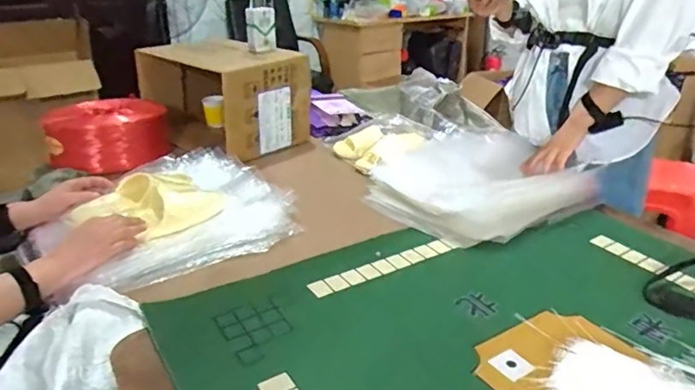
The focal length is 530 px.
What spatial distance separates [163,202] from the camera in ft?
3.316

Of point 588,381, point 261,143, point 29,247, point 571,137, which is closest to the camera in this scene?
point 588,381

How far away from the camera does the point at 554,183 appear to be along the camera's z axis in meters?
1.045

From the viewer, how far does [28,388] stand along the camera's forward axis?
71.7cm

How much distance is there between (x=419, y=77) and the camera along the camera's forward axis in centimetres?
201.8

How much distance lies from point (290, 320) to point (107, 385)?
0.250 metres

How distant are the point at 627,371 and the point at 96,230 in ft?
2.642

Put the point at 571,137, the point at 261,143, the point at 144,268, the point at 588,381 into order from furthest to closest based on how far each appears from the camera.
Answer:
the point at 261,143, the point at 571,137, the point at 144,268, the point at 588,381

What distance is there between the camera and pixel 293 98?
4.545ft

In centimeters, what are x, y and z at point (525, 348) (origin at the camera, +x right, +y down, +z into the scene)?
(24.0, 20.7, 71.5)

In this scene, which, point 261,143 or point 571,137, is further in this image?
point 261,143

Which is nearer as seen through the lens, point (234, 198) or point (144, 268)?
point (144, 268)

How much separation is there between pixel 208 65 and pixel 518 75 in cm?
81.4

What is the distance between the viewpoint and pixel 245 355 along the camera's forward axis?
2.275 ft

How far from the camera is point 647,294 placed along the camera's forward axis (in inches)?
32.49

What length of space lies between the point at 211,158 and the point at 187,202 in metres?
0.212

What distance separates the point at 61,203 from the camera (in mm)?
1009

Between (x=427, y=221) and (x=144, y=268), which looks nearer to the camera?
(x=144, y=268)

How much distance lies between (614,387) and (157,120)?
1.157 meters

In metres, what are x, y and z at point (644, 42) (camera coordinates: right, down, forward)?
(0.584, -0.300, 1.042)

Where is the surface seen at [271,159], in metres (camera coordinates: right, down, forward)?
(-0.197, -0.093, 1.384)

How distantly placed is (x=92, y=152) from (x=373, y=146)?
2.190ft

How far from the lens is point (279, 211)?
3.344 feet
